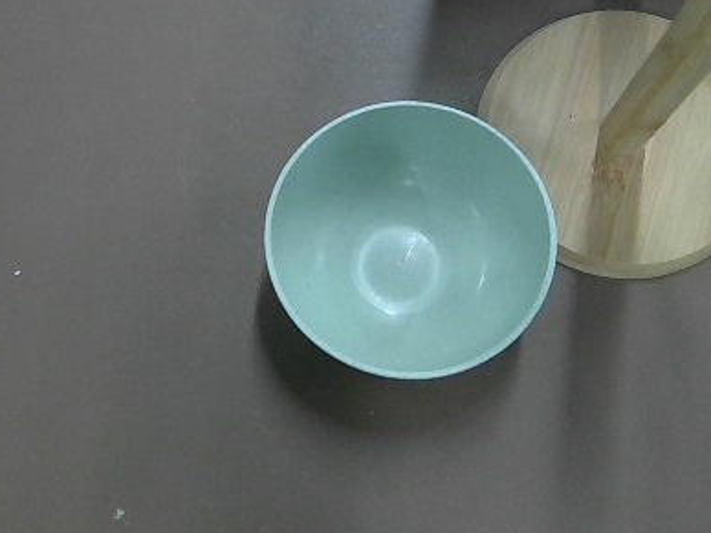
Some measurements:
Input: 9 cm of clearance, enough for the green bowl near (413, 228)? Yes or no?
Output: No
